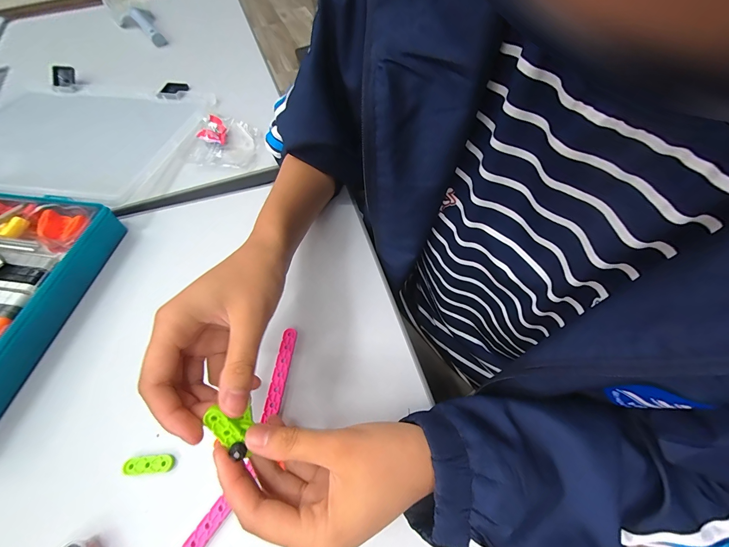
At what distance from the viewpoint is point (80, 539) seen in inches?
8.96

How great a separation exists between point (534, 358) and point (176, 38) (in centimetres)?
84.6

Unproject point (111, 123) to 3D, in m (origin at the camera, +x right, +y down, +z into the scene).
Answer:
(-0.485, -0.287, 0.603)

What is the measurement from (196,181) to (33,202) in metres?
0.163

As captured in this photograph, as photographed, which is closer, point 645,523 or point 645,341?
point 645,341

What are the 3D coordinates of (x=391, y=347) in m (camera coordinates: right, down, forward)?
(0.025, 0.070, 0.299)

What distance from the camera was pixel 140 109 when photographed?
2.111ft

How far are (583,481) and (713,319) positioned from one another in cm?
15.5

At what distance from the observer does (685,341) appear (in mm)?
131

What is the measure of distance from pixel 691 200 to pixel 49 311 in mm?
477

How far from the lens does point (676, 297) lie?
133 mm

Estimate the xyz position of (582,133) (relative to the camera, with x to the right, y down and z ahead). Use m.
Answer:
(0.110, -0.070, 0.158)

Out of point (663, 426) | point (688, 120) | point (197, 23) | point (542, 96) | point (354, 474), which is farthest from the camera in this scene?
point (197, 23)

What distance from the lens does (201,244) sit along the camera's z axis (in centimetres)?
38.7

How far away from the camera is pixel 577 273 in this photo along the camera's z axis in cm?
18.8

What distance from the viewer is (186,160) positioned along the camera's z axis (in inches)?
16.83

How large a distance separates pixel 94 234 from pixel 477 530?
42.6 centimetres

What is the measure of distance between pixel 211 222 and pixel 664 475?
1.597 feet

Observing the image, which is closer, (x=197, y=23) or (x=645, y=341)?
(x=645, y=341)

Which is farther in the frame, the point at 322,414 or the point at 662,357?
the point at 322,414

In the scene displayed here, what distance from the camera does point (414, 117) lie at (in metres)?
0.200

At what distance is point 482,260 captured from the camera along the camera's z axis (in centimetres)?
25.2

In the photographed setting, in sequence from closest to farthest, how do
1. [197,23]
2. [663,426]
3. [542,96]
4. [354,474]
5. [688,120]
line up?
1. [688,120]
2. [542,96]
3. [354,474]
4. [663,426]
5. [197,23]
